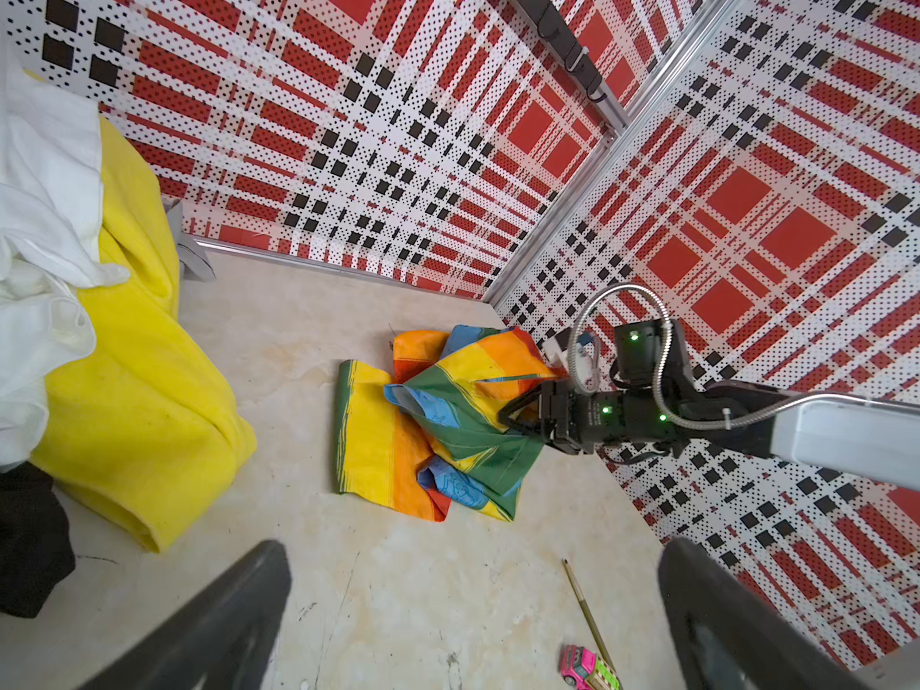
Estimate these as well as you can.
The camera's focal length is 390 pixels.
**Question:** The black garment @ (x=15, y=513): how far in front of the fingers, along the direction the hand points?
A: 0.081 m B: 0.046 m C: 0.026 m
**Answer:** A: 0.081 m

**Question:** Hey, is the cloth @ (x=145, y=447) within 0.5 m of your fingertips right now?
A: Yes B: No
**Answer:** A: Yes

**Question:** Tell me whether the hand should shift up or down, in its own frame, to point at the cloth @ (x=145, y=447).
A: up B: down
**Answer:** B: down

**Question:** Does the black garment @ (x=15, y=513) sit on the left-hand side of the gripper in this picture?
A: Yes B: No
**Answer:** A: Yes

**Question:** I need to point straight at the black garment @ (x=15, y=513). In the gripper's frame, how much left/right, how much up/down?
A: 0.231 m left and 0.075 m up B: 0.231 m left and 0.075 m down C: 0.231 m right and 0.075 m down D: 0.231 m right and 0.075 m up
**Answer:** B: 0.231 m left and 0.075 m down

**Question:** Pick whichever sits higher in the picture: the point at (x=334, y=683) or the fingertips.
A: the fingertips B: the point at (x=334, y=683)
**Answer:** A: the fingertips

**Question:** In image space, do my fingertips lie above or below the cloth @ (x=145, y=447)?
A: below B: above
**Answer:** A: below

